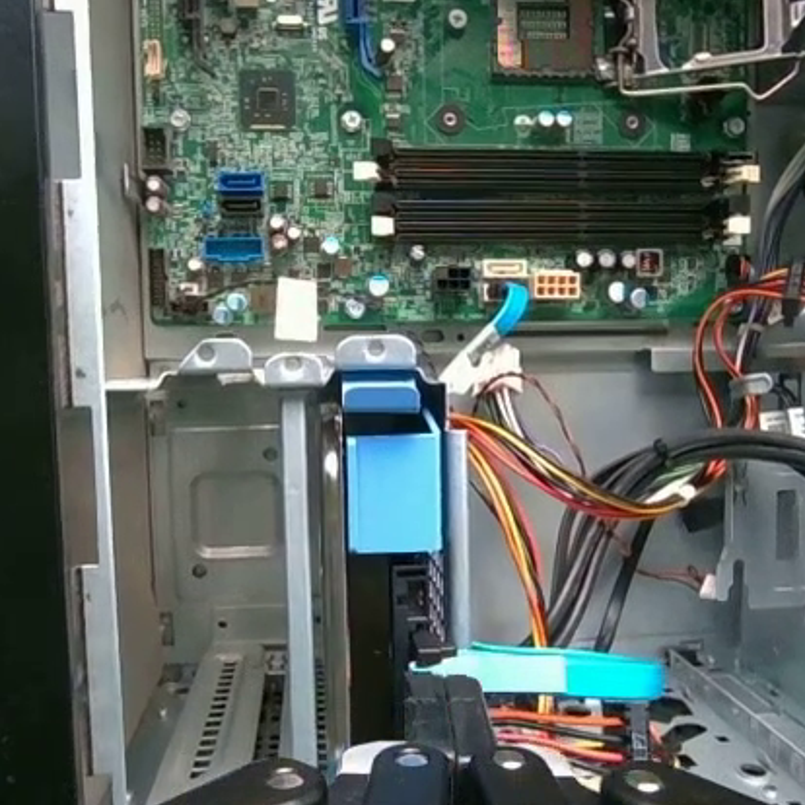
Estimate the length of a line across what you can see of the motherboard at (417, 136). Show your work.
Physical size ≈ 24.6 cm
Opposite edges: (142, 136), (743, 136)
Size in the image = 743 - 142 = 601 px
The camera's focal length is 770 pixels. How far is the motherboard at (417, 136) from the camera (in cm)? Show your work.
Depth = focal length · physical size / size in the image = 770 · 24.6 / 601 = 31.5 cm
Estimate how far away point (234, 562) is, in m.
0.33
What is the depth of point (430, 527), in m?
0.17
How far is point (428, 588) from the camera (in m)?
0.18
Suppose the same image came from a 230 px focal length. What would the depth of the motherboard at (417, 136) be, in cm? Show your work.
Depth = focal length · physical size / size in the image = 230 · 24.6 / 601 = 9.4 cm
